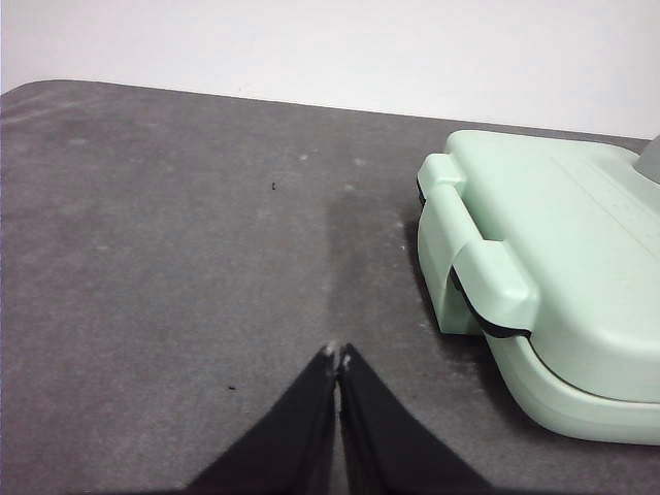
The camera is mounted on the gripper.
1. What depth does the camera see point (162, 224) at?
roughly 37.6cm
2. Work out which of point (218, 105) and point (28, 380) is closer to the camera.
point (28, 380)
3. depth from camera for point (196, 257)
roughly 34.5cm
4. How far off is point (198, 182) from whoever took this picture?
roughly 44.6cm
